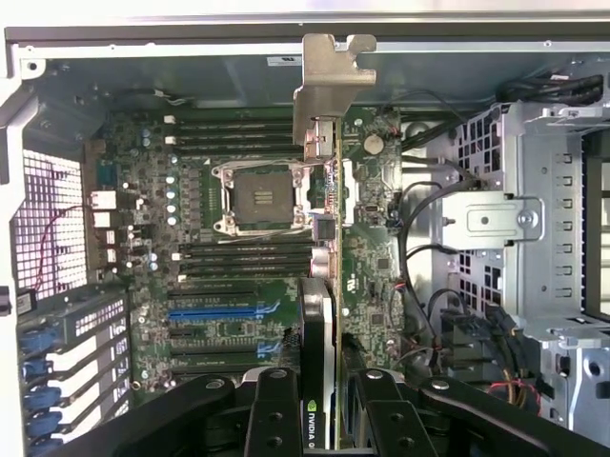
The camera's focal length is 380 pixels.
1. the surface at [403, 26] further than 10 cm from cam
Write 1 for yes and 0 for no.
1
